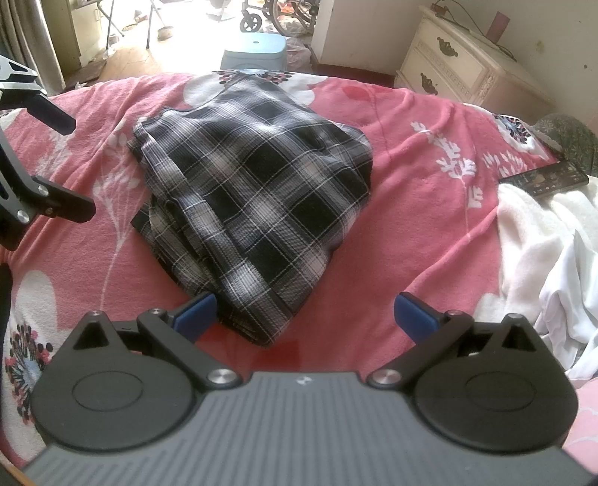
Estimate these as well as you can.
range to point 221,76:
34.8 cm
point 310,219/point 299,117 farther from lens:
Point 299,117
sensor-to-point 168,77 distance:
33.6 cm
greater camera distance (point 189,54, point 451,224):
Point 189,54
measured depth of point 460,330:
7.6 cm
